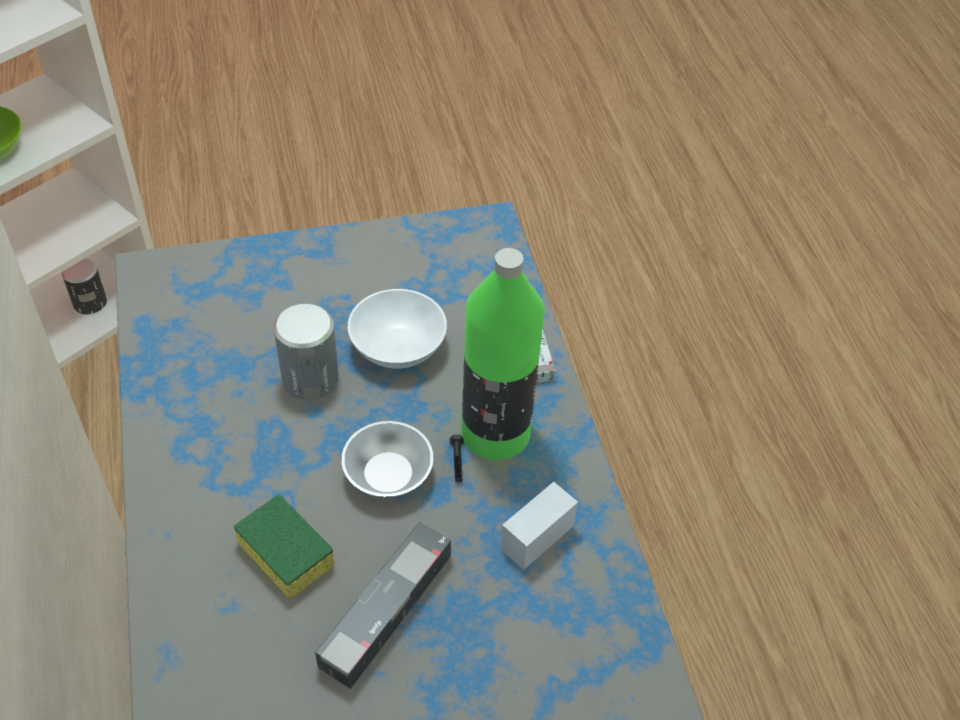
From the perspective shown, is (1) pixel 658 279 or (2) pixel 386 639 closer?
(2) pixel 386 639

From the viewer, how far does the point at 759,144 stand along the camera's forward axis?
2.977 m

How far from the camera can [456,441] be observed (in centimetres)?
139.7

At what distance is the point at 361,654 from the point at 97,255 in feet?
5.590

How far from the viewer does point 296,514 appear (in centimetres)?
129.3

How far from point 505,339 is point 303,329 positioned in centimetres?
29.2

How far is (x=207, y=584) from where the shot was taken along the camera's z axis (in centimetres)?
127.2

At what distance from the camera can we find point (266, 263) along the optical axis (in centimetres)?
160.3

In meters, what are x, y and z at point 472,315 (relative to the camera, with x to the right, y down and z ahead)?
(-0.008, -0.049, 1.230)

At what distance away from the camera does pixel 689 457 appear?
2312mm

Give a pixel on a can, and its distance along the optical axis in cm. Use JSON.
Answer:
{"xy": [306, 351], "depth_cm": 137.0}

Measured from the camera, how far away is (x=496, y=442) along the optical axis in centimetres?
136.8

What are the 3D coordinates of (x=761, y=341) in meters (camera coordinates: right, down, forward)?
(0.636, -0.042, 2.526)

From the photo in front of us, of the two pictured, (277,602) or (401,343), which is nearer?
(277,602)

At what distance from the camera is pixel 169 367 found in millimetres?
1474

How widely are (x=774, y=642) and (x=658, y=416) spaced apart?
54.0 centimetres

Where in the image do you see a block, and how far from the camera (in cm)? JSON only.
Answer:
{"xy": [538, 525], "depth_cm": 127.6}

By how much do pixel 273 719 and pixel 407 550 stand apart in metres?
0.230

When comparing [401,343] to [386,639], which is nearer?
[386,639]
